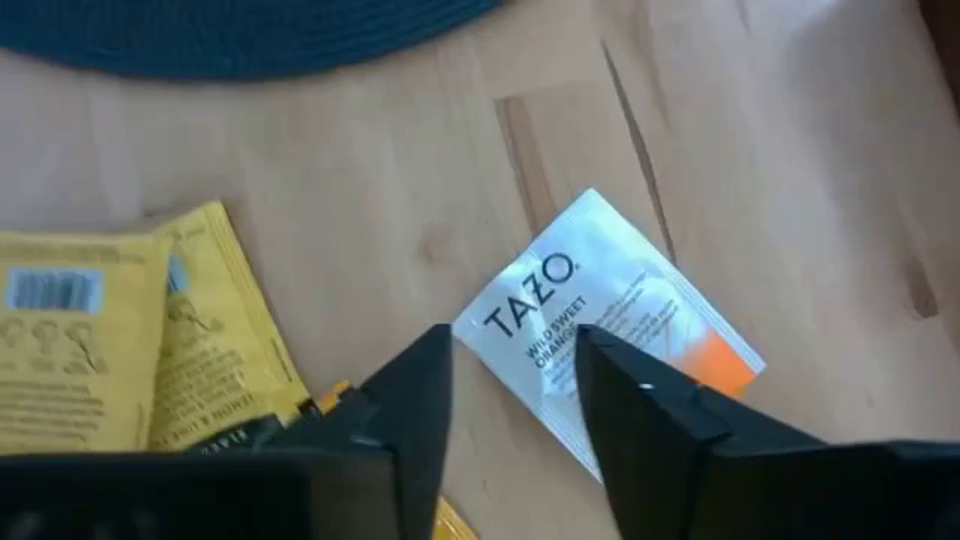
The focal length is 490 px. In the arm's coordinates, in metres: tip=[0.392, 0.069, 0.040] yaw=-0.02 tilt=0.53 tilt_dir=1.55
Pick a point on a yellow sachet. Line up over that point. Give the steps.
Yellow sachet: at (81, 282)
Where the gripper would land: (509, 352)
Error right in the image ≈ -0.125 m
Error up in the image ≈ 0.019 m
Image right, in the arm's axes = (cos(yaw), sin(yaw)) = (cos(-0.02), sin(-0.02)) = (1.000, -0.020)
Image up, in the arm's axes = (-sin(yaw), cos(yaw)) = (0.020, 1.000)
Move = error right · image right + error up · image up = -0.125 · (1.000, -0.020) + 0.019 · (0.020, 1.000) = (-0.125, 0.021) m
New position = tip + move = (0.392, 0.069) + (-0.125, 0.021) = (0.267, 0.090) m
Distance to move = √((-0.125)² + 0.021²) = 0.127 m
Lined up already (within 0.02 m)? 0.127 ≥ 0.02, so no
